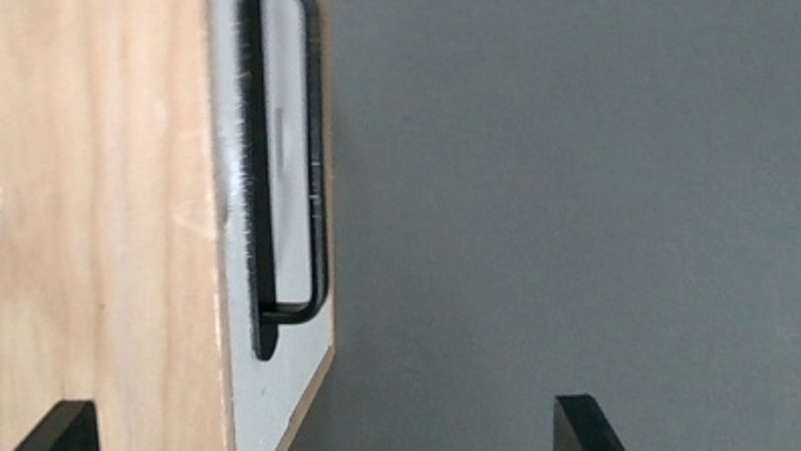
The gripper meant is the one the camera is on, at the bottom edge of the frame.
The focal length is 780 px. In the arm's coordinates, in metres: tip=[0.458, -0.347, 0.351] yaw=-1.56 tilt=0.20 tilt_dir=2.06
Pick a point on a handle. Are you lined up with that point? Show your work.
Handle: at (316, 156)
Where the gripper would land: (459, 149)
Offset right in the image ≈ -0.055 m
Offset up in the image ≈ 0.025 m
Image right, in the arm's axes = (cos(yaw), sin(yaw)) = (cos(-1.56), sin(-1.56)) = (0.011, -1.000)
Image up, in the arm's axes = (-sin(yaw), cos(yaw)) = (1.000, 0.011)
Move = offset right × image right + offset up × image up = -0.055 × (0.011, -1.000) + 0.025 × (1.000, 0.011) = (0.024, 0.055) m
Target = tip + move = (0.458, -0.347) + (0.024, 0.055) = (0.482, -0.292) m
Distance to move = √(0.024² + 0.055²) = 0.060 m
Lined up (within 0.02 m)? 0.060 ≥ 0.02, so no
